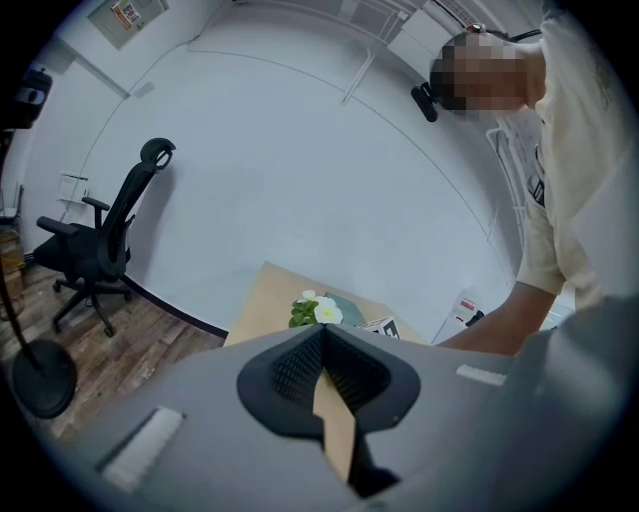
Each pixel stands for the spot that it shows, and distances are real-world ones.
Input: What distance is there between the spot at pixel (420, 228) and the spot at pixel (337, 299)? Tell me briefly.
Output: It comes to 96 centimetres.
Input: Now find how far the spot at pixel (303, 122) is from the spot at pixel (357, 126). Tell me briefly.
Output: I get 38 centimetres.
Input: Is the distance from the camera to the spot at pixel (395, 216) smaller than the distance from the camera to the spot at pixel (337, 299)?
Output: Nope.
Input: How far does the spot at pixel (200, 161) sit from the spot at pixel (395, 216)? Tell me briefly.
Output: About 136 centimetres, straight-line.
